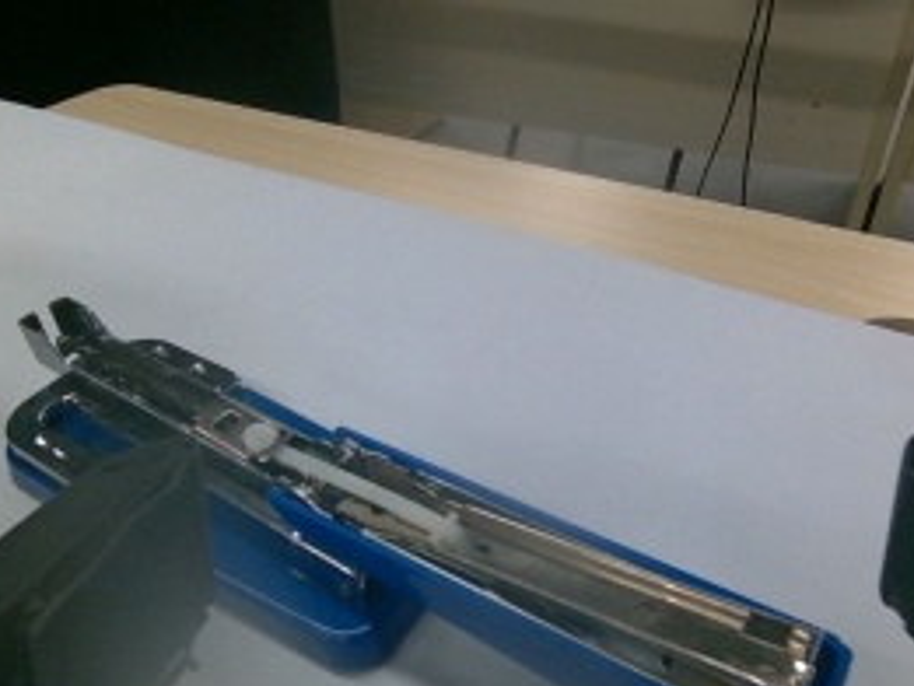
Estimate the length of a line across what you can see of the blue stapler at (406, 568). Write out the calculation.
True size ~ 4.5 cm
Edge pixels: (364, 666), (449, 473)
Apparent size = sqrt((449 - 364)**2 + (666 - 473)**2) = 211 px
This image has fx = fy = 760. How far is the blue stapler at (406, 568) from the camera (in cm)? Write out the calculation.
Distance from the camera = focal length * true size / apparent size = 760 * 4.5 / 211 = 16.2 cm
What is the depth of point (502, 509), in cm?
15.2
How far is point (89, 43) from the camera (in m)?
0.863
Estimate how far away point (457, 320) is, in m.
0.260
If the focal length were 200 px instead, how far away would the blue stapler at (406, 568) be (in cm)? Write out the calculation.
Distance from the camera = focal length * true size / apparent size = 200 * 4.5 / 211 = 4.3 cm
